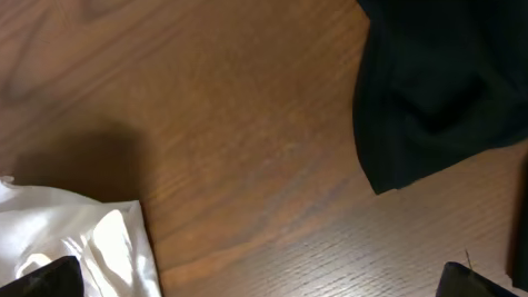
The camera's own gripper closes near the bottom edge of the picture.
Only counting the approach direction, the white garment near (35, 224) is forward of the fingertip plane by seventeen centimetres.
The side offset from the fingertips to the white garment near (35, 224) works out to eighteen centimetres left.
